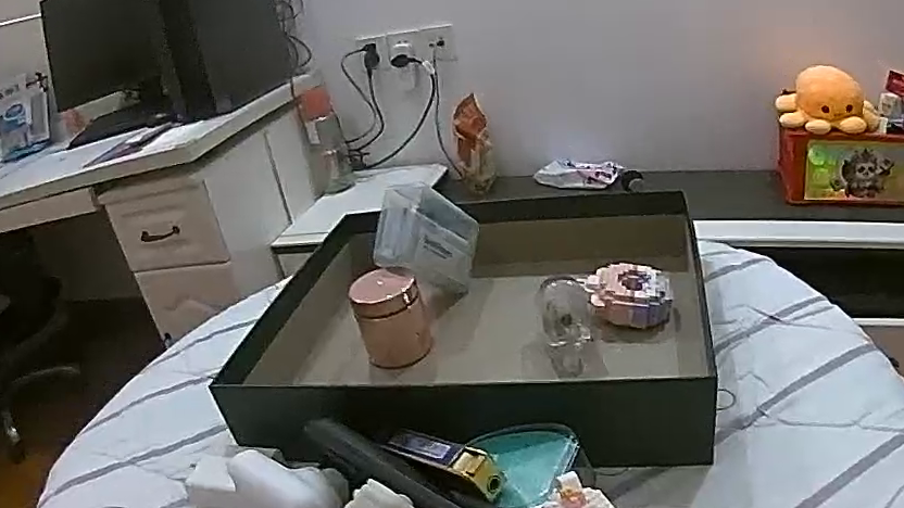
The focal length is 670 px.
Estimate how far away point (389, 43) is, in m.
1.468
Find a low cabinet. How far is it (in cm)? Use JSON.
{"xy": [833, 224], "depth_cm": 120.5}
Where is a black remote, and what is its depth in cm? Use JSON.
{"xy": [431, 500], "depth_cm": 27.9}
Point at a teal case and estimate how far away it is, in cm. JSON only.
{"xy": [535, 468], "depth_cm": 30.6}
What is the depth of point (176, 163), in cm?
113.0
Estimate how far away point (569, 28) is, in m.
1.393
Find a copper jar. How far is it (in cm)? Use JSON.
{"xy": [393, 318], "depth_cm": 42.0}
